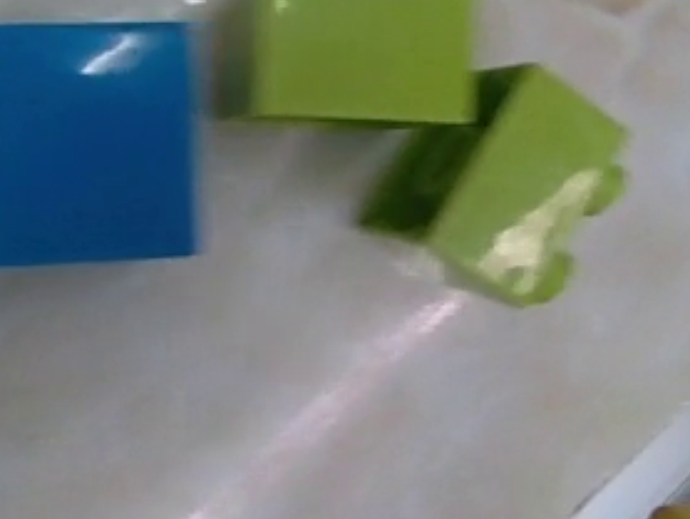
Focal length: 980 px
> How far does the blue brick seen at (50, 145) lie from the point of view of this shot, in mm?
About 123mm from the camera.
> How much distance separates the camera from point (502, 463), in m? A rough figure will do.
Somewhere near 0.18m.
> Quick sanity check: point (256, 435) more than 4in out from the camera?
yep
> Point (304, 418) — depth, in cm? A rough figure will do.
About 17cm from the camera.
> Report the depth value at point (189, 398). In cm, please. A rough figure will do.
The camera is 16cm from point (189, 398).
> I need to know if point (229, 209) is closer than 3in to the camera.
nope
